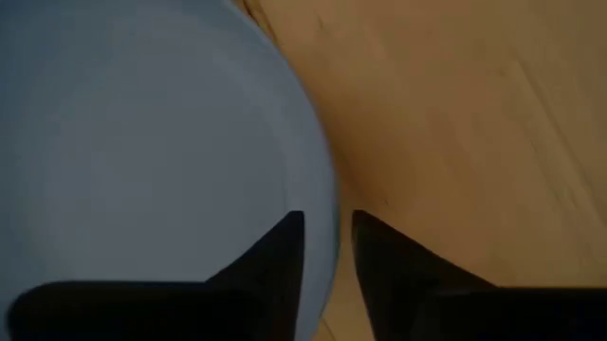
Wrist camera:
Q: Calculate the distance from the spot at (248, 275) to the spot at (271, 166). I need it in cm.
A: 8.2 cm
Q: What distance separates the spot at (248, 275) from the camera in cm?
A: 6.1 cm
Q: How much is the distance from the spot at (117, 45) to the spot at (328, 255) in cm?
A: 13.4 cm
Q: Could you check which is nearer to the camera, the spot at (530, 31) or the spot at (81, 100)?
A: the spot at (530, 31)
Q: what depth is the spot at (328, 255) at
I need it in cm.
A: 13.4 cm
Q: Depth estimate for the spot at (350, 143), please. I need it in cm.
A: 14.1 cm
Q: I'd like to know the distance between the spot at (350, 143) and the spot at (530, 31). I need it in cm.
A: 8.6 cm
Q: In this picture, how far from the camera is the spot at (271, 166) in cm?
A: 14.0 cm
